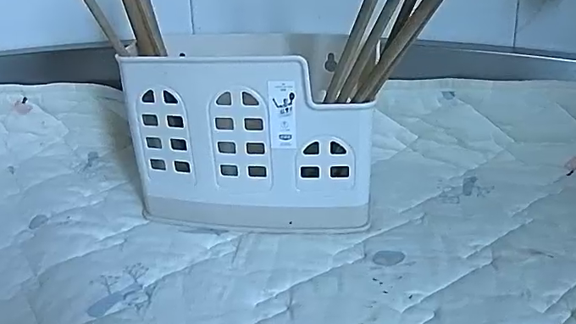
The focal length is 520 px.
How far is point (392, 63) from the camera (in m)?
0.335
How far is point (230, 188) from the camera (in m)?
0.406
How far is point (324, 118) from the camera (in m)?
0.372
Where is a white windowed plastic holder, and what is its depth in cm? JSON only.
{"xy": [239, 144], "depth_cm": 38.5}
